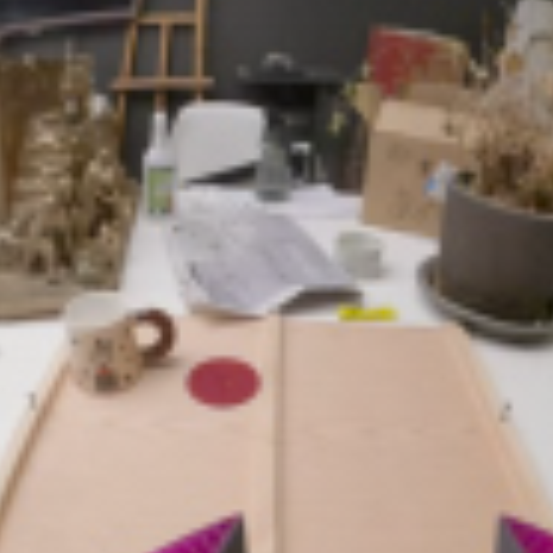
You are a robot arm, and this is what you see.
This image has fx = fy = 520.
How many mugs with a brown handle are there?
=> There is one mug with a brown handle.
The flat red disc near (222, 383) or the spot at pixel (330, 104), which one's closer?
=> flat red disc near (222, 383)
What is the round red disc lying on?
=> the light wooden board
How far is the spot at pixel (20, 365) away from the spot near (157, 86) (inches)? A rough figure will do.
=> 84
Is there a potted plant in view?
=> Yes, there is a potted plant on the right.
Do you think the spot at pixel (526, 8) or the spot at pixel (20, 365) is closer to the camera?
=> spot at pixel (20, 365)
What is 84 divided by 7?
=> 12
